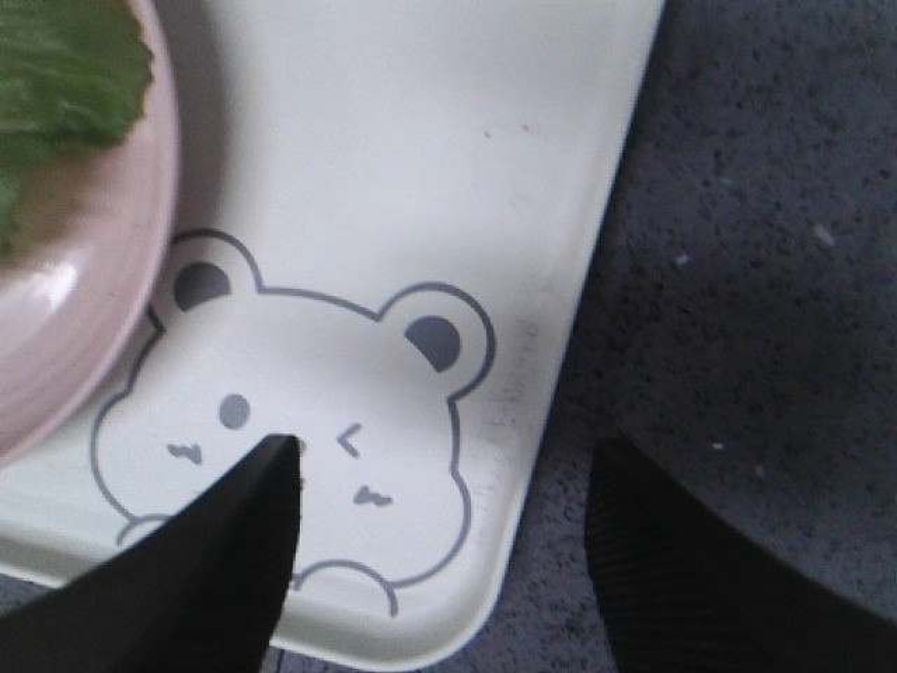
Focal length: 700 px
1. From the wrist camera, does the tray located at (400, 164) show up left or right of the gripper?
left
2. From the wrist camera, does the plate located at (94, 213) show up left or right of the gripper?
left
3. Along the approach vector, what's the offset from the TCP to the plate located at (94, 213)?
9.0 centimetres
4. Estimate the camera's range to the tray located at (400, 164).
19.2 centimetres
